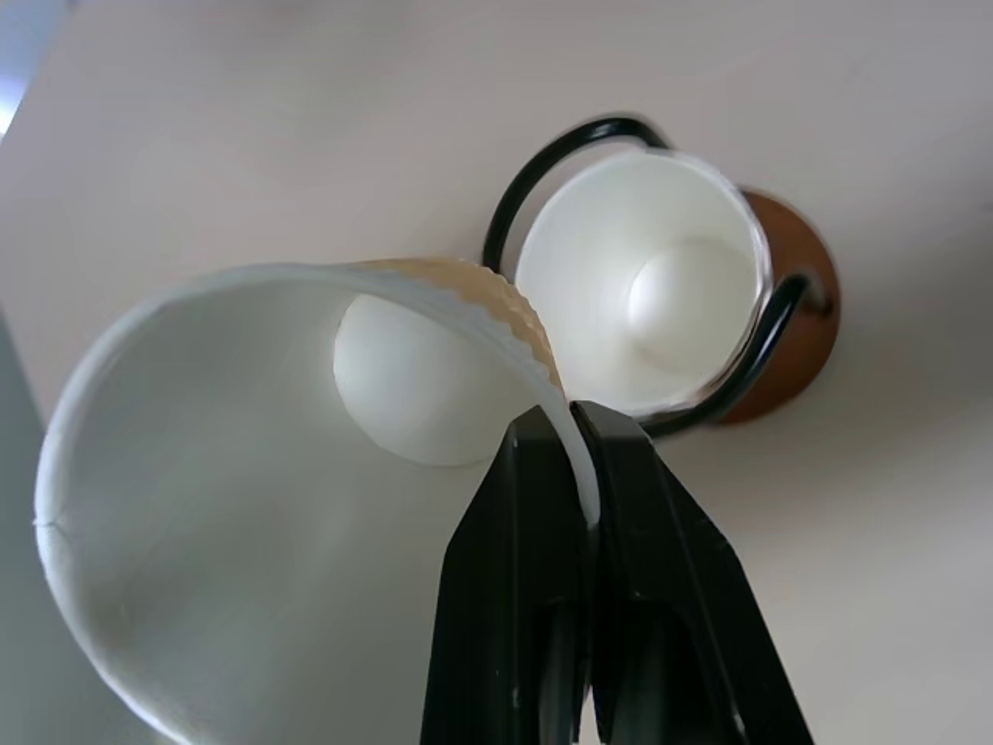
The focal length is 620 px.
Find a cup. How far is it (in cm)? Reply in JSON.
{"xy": [370, 407], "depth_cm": 14.8}
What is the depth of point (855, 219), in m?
0.238
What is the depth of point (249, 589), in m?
0.098
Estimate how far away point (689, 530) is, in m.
0.064
